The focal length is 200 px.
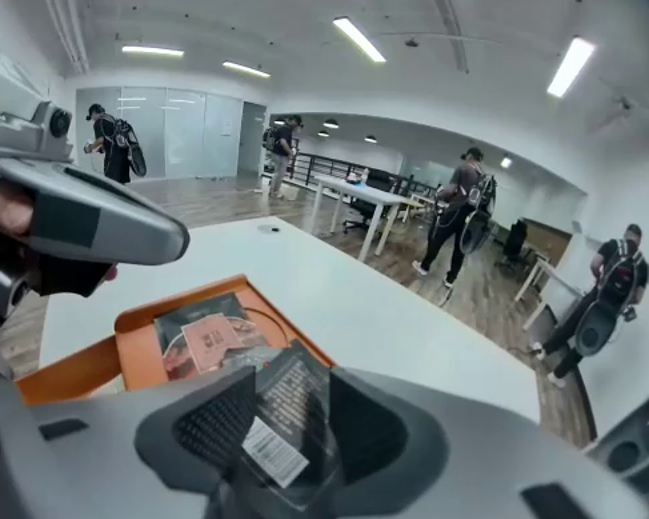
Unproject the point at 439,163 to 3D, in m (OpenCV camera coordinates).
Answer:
(2.535, -2.073, 4.005)

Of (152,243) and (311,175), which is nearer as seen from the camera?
(152,243)

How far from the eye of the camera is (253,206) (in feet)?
10.743

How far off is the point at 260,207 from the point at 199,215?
1073mm

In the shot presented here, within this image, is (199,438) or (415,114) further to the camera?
(415,114)

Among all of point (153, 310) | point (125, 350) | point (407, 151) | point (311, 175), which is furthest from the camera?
point (311, 175)

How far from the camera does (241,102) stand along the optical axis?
4.351 meters

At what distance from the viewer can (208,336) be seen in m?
0.133

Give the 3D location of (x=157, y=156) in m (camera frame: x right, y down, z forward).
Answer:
(-3.798, -2.511, 3.480)

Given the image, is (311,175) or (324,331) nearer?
(324,331)

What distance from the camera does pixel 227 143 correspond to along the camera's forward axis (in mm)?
4596

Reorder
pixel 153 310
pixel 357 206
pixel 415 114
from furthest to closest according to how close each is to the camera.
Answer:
pixel 415 114 > pixel 357 206 > pixel 153 310

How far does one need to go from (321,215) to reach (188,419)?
3540mm

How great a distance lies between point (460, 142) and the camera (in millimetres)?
3518

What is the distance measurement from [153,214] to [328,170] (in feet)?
17.907

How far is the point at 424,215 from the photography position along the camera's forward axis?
4.688 meters

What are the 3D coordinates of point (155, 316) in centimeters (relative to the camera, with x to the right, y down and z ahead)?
(-14.2, 4.9, 13.1)

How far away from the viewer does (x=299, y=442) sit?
7.5cm

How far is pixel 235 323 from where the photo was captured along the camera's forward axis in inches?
6.05

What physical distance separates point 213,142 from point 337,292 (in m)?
5.793

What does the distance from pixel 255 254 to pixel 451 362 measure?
40.9cm

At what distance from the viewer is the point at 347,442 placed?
82mm

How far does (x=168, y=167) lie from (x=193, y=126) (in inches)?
47.47
